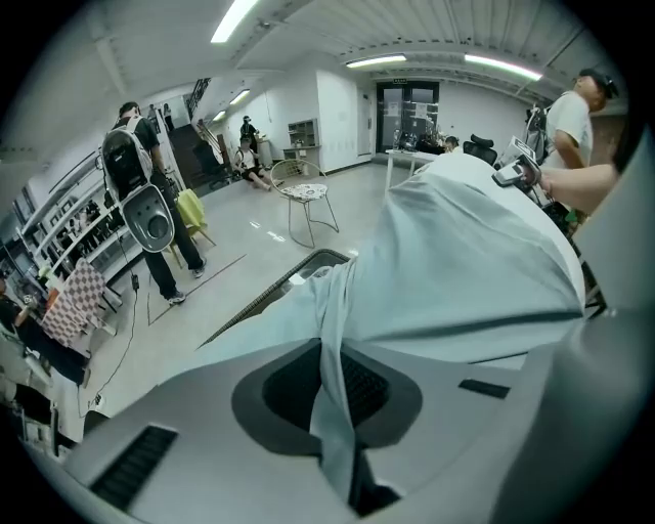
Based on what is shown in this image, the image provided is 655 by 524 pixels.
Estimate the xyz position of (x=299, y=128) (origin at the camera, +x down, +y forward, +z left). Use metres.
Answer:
(-3.102, 2.886, 0.575)

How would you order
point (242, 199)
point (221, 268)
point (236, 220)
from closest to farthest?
point (221, 268) → point (236, 220) → point (242, 199)

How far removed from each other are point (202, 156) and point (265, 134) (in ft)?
6.836

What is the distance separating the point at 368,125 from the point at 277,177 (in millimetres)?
3192

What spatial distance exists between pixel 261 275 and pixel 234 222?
1292 millimetres

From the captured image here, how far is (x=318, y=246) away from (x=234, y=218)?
5.194ft

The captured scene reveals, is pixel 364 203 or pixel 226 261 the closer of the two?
pixel 226 261

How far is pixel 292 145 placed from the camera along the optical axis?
333.3 centimetres

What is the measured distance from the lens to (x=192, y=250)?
124.7 cm

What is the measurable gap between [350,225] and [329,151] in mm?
2549

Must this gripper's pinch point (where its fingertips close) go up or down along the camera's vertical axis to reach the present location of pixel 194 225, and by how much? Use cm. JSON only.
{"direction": "up", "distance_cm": 42.8}

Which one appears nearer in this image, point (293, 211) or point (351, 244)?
point (351, 244)

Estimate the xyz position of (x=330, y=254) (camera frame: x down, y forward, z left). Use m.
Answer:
(-0.022, 0.435, -0.016)

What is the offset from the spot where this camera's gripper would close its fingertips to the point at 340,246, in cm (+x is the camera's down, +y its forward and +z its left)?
(-21.2, 139.3, -14.9)

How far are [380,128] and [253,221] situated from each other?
5049mm

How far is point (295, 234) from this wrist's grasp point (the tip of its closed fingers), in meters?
1.660

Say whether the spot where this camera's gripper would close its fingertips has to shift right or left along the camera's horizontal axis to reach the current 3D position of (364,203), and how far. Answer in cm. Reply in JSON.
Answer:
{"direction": "right", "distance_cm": 59.6}

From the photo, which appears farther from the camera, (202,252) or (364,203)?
(364,203)

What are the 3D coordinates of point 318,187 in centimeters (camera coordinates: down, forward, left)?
(-70.6, 137.7, 5.2)

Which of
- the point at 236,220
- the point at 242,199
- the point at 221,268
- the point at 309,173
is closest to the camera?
the point at 221,268

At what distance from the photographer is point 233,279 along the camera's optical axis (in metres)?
1.292

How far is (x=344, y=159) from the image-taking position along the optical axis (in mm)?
3589

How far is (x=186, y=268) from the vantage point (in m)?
1.441

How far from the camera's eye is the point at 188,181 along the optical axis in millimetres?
3329

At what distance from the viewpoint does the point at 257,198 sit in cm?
269.0

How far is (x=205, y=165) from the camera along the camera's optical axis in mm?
2645

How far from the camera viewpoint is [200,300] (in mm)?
1142
